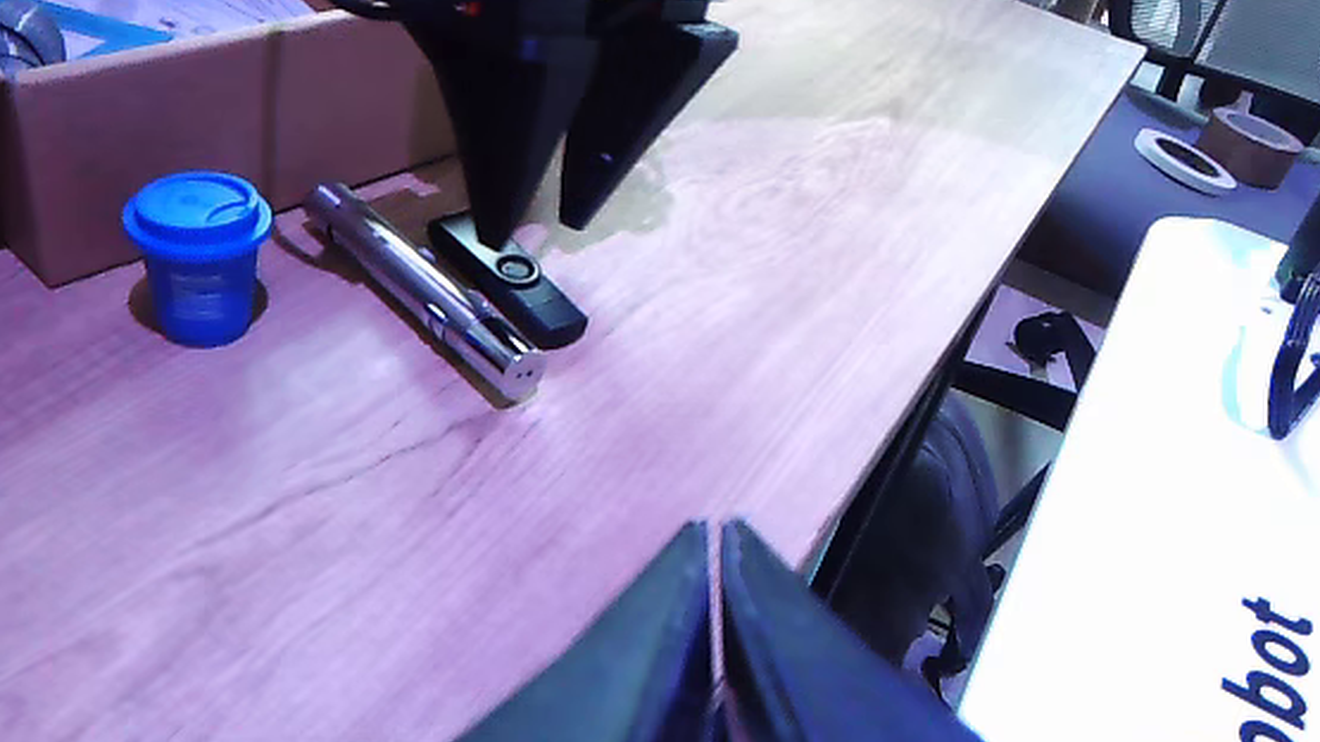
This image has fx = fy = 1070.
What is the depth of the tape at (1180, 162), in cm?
119.6
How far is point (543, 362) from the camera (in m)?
0.321
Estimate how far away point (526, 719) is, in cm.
8.6
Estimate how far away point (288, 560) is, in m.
0.262
